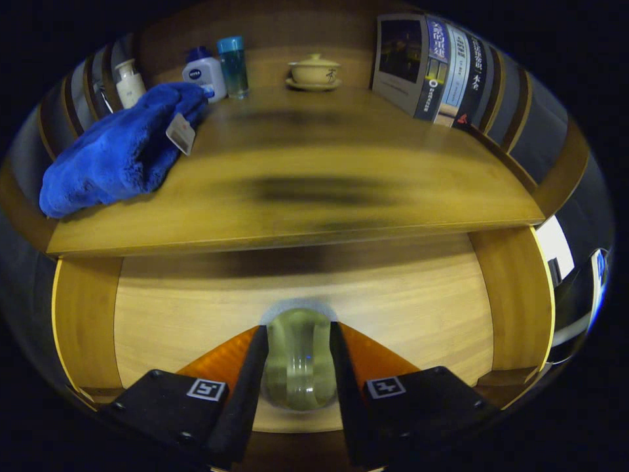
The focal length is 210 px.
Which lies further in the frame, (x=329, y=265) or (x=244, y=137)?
(x=329, y=265)

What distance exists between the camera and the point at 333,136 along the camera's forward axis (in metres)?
0.154

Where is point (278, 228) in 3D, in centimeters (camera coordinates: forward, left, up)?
(10.0, 1.7, 0.4)

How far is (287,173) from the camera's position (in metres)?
0.123

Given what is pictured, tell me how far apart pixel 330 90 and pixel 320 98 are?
0.187 feet

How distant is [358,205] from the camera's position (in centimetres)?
11.0

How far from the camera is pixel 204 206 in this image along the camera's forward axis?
107 millimetres

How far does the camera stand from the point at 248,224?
10.1 centimetres

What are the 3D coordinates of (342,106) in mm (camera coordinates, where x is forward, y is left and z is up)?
(203, -36, 175)

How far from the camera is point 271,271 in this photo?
8.06 inches

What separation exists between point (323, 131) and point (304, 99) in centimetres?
11.3

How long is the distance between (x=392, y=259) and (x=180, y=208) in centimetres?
20.2

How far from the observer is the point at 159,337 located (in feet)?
0.503

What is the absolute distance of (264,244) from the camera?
3.94 inches

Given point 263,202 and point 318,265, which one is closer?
point 263,202

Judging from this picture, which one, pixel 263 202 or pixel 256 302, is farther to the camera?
pixel 256 302

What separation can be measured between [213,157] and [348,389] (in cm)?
18.1

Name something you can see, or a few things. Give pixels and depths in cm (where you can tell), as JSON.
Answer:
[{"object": "white lotion bottle", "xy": [204, 73]}, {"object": "countertop", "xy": [334, 170], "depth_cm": 12.6}, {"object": "fluffy blue cloth", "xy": [117, 154]}, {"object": "blue-capped clear bottle", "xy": [233, 66]}, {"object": "saucer", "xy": [314, 86], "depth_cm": 23.9}, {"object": "cream pump bottle", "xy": [129, 82]}]
